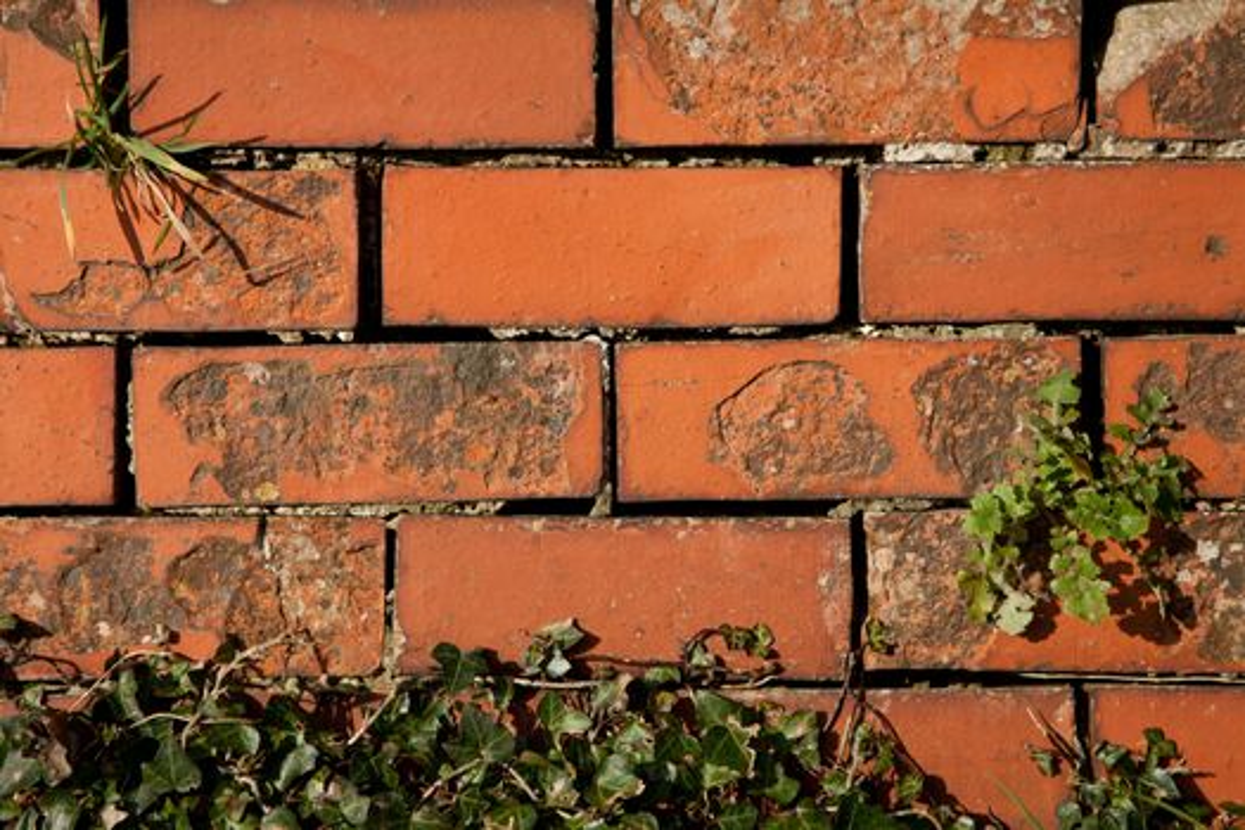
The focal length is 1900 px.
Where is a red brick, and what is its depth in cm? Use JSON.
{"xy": [366, 425], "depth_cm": 89.1}
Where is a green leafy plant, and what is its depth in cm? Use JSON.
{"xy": [1073, 513], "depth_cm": 87.6}
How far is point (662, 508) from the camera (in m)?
0.906
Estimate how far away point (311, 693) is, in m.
0.905
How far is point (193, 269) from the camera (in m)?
0.887
